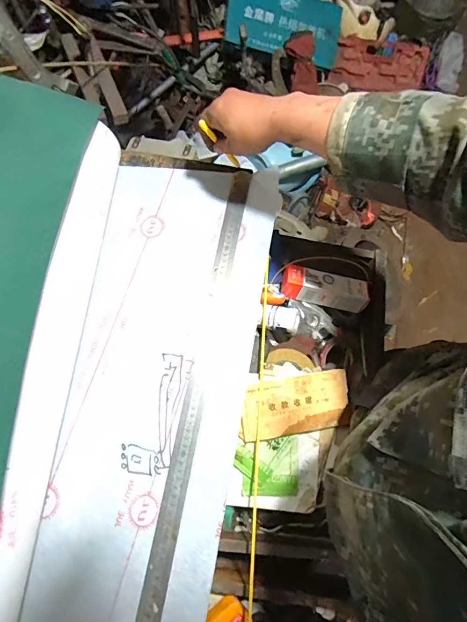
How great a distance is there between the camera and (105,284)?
557mm

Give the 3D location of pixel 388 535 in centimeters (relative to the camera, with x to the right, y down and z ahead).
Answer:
(10.4, 15.1, 25.1)

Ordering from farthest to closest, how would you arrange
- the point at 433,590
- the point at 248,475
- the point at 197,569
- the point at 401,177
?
the point at 248,475 → the point at 197,569 → the point at 401,177 → the point at 433,590

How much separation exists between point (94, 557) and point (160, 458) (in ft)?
0.46

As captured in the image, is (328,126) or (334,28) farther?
(334,28)

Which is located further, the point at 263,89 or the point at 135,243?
the point at 263,89

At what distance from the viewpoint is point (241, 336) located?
1.895 feet

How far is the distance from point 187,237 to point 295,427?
1.115 ft

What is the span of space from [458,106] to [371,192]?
4.36 inches

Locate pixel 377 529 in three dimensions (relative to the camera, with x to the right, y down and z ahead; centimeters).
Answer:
(10.0, 15.2, 25.9)

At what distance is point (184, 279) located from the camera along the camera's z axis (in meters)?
0.56

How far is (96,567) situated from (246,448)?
242 millimetres

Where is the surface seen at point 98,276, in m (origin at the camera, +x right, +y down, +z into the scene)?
(-0.202, -0.052, 0.562)

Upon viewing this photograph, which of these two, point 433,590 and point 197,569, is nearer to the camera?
point 433,590

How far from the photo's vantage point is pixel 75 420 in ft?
1.66

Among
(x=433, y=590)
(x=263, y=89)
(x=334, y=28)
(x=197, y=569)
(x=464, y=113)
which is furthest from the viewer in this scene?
(x=334, y=28)

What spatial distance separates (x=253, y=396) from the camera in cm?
57.1

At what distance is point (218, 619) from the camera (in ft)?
1.74

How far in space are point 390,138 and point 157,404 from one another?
41.9cm

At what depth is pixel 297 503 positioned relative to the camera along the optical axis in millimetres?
571

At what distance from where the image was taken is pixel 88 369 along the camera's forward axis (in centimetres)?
52.3

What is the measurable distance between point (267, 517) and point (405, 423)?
39.9 centimetres

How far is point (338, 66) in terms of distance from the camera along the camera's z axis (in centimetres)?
159.1
